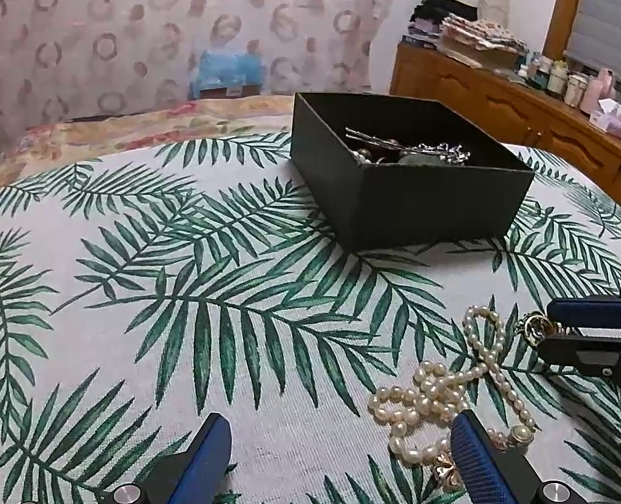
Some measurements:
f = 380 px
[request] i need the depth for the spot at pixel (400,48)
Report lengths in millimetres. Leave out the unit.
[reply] 2013
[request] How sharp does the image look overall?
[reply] Somewhat soft and grainy
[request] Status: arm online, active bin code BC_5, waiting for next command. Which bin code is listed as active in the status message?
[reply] The active bin code is BC_5.
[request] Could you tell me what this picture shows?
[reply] A strand of pearl-like beads lies beside an open dark box of jewelry-like items on a leaf-patterned cloth, with gripper fingers reaching in from the edges.
